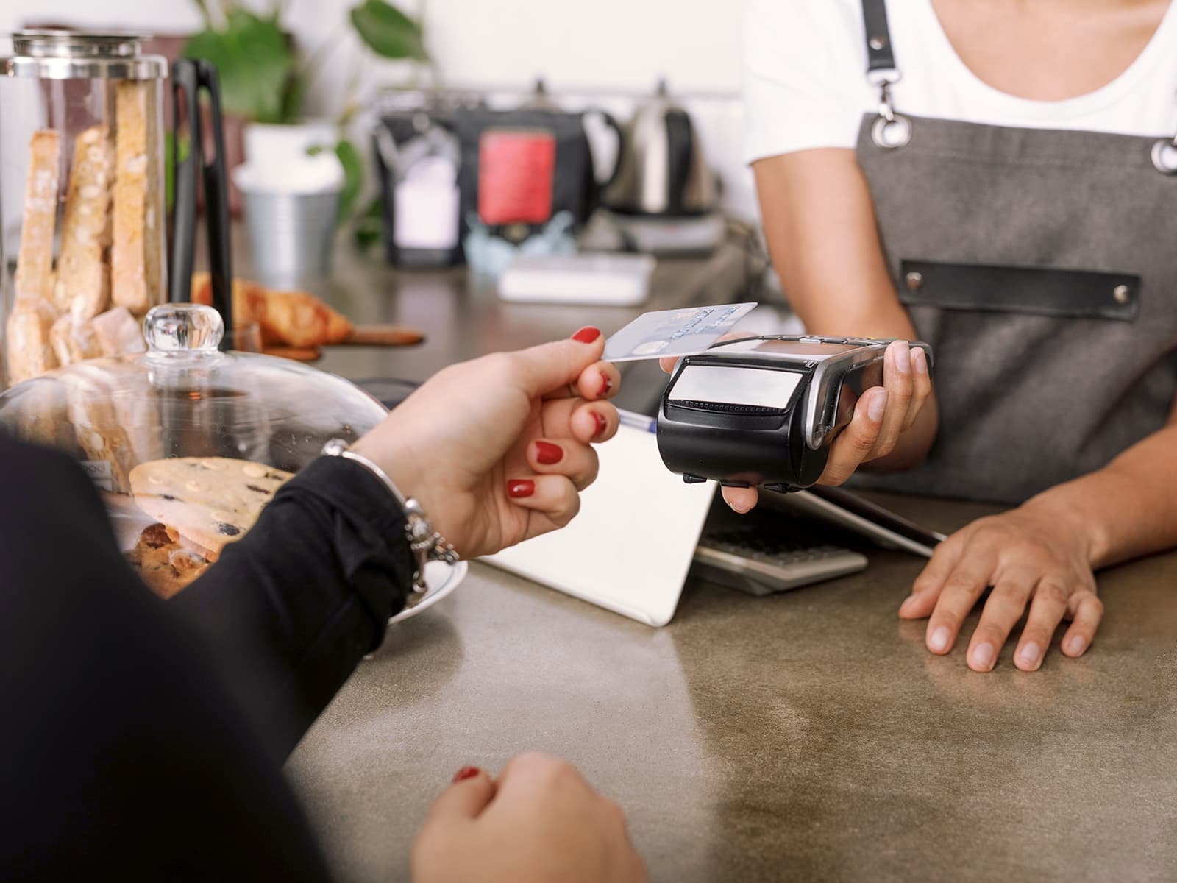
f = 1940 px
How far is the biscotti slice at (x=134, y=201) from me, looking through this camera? 1254 mm
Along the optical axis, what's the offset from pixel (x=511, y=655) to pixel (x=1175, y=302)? 342 mm
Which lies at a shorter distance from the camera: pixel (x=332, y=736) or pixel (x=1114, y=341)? pixel (x=332, y=736)
